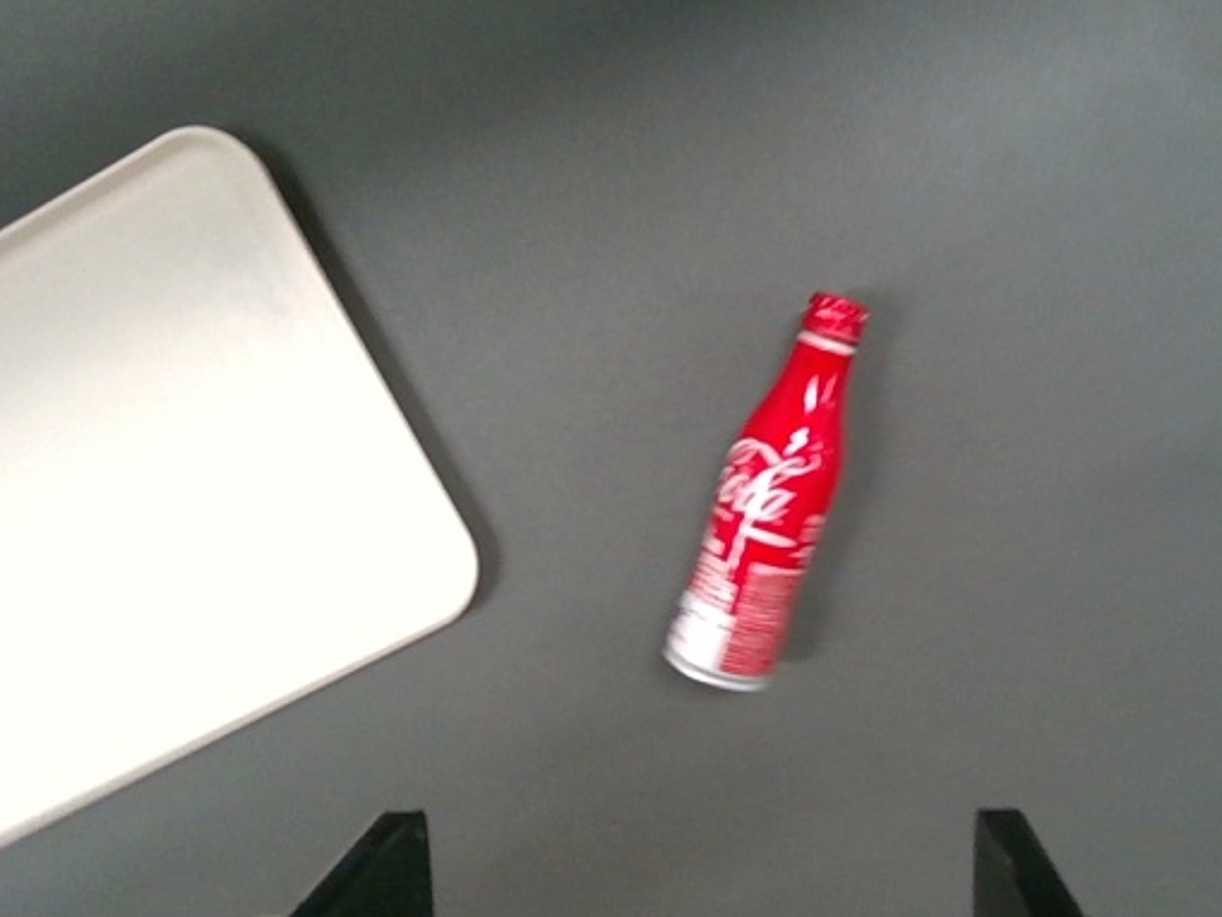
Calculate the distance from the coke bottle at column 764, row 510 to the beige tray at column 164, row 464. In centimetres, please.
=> 31.3 centimetres
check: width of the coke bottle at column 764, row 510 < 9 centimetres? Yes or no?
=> Yes
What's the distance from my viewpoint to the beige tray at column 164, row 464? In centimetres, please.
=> 46.9 centimetres
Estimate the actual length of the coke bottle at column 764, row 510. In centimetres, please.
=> 18.6 centimetres
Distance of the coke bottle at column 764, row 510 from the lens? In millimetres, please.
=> 408 millimetres
